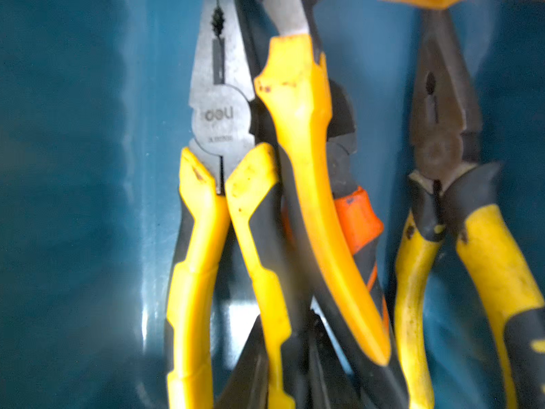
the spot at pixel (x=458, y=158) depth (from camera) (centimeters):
7
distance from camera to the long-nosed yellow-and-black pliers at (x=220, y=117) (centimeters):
7
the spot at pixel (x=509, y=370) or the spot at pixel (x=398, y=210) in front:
spot at pixel (x=509, y=370)
